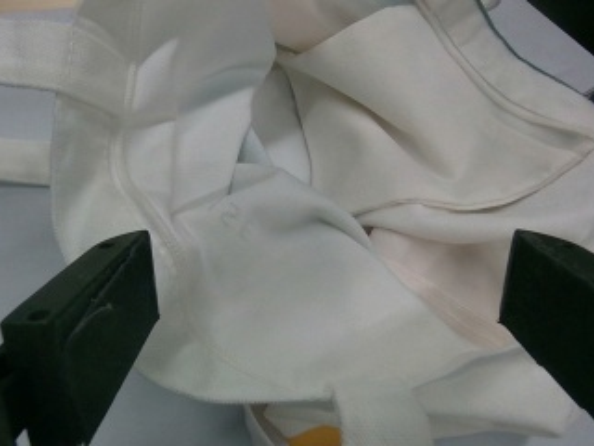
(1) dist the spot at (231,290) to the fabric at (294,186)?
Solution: 51 mm
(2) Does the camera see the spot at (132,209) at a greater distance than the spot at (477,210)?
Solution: No
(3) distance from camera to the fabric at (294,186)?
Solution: 175 mm
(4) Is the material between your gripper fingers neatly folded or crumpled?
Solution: Crumpled
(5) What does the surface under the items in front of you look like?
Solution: A plain, pale grey-blue surface
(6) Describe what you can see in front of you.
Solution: A large piece of off-white fabric with stitched seams and strap-like bands, possibly a canvas bag, lies crumpled across most of the view. A bit of something orange-yellow shows at the bottom edge. Your two dark gripper fingers are visible at the left and right.
